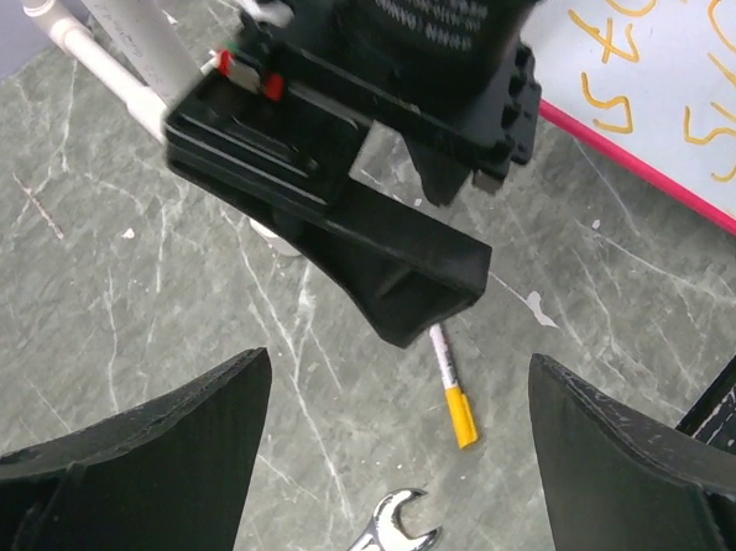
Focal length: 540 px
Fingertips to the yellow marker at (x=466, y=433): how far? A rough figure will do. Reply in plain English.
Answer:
0.23 m.
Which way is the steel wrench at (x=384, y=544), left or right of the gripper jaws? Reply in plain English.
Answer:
My answer: left.
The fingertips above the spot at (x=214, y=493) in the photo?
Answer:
Yes.
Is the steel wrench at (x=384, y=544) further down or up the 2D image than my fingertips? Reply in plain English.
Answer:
The steel wrench at (x=384, y=544) is further down in the 2D image.
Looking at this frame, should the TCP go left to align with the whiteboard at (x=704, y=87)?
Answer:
no
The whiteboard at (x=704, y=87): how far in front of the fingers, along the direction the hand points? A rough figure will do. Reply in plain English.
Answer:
Still 0.22 m.
